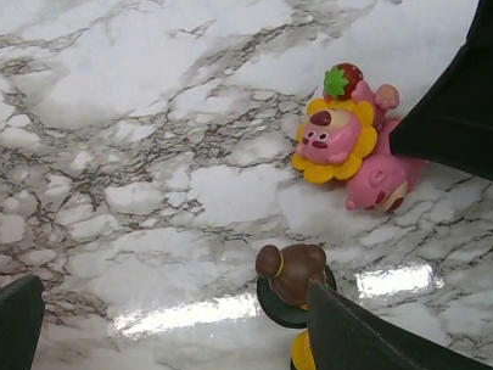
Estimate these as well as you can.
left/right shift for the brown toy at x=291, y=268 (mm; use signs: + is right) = 57
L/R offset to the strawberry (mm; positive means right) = 92
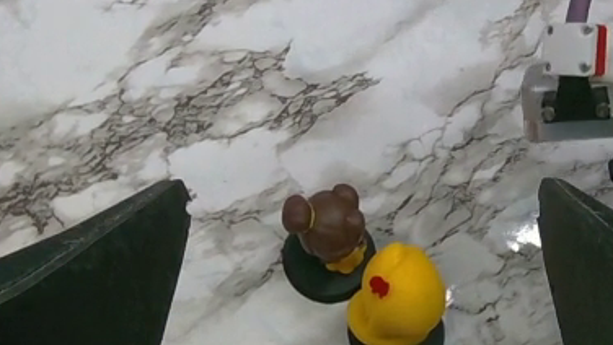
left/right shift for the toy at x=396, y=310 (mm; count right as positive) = 12
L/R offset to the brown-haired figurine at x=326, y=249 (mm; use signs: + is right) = -19
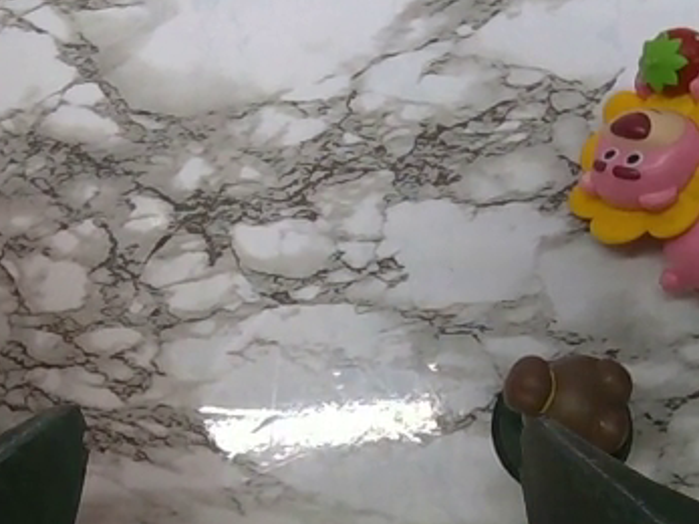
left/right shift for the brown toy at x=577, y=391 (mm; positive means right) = 76
